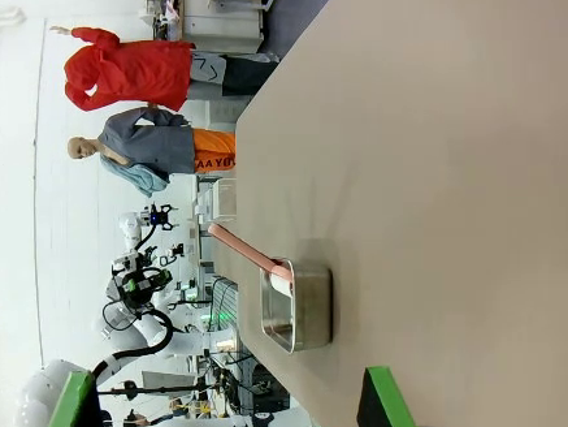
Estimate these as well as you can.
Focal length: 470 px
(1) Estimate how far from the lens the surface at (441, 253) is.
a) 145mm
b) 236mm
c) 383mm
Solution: c) 383mm
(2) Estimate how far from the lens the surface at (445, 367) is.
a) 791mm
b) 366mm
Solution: b) 366mm
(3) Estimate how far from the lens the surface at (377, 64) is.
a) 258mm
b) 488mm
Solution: b) 488mm
